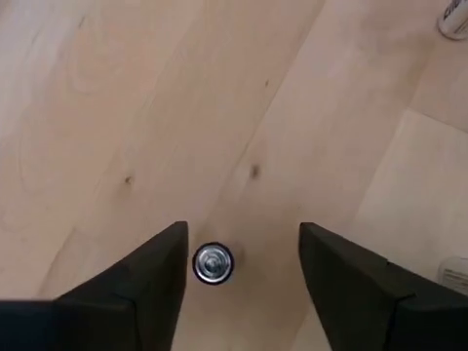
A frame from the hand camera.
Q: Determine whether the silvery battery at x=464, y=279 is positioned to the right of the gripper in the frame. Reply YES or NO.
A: YES
